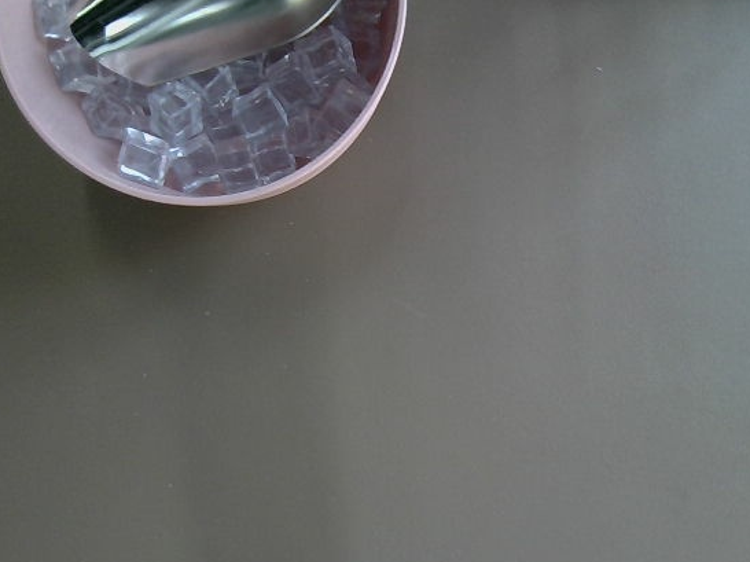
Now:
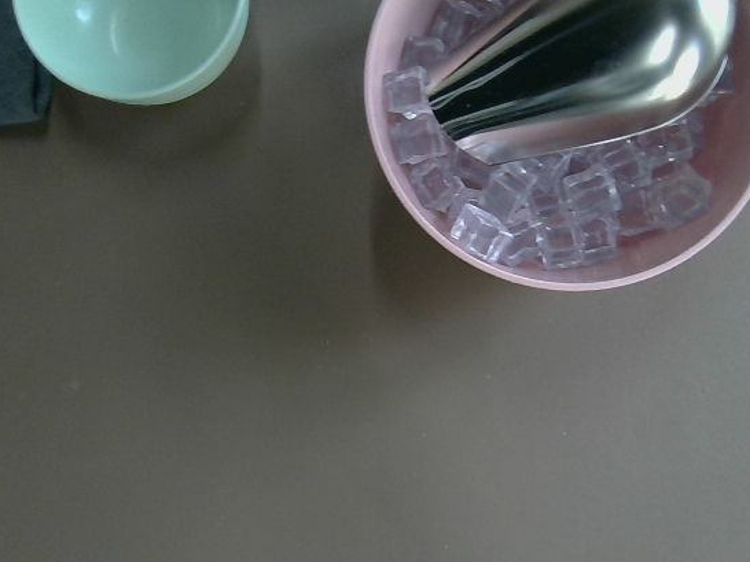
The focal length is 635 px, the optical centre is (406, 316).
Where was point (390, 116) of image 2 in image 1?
[50, 41]
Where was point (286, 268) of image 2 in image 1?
[0, 213]
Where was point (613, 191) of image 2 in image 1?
[281, 107]
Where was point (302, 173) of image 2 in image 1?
[13, 116]
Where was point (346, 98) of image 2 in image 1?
hidden
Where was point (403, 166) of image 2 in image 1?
[70, 95]
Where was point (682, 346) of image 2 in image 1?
[402, 272]
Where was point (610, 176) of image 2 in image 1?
[278, 93]
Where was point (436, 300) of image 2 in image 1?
[153, 237]
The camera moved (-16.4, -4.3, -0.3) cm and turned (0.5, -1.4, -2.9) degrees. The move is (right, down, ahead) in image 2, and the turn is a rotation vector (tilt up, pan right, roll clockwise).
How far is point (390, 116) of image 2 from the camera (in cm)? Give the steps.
In image 1: (50, 41)
Lens distortion: small
With the camera's turn undone = (50, 41) rotated by (-0.5, 1.4, 2.9) degrees = (85, 34)
Disparity in x = 85 - 390 = -305 px
Pixels from centre = 85 - 406 = -321 px
Depth = (focal length * move right - pixels from centre * move ahead) / disparity = (635 * (-16.4) - (-321) * (-0.3)) / (-305) = (-10414 - 96.3) / (-305) = -10510.3 / (-305) = 34.5 cm
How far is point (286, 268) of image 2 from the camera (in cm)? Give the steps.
In image 1: (0, 213)
Lens distortion: small
With the camera's turn undone = (0, 213) rotated by (-0.5, 1.4, 2.9) degrees = (28, 201)
Disparity in x = 28 - 286 = -258 px
Pixels from centre = 28 - 406 = -378 px
Depth = (focal length * move right - pixels from centre * move ahead) / disparity = (635 * (-16.4) - (-378) * (-0.3)) / (-258) = (-10414 - 113.4) / (-258) = -10527.4 / (-258) = 40.8 cm
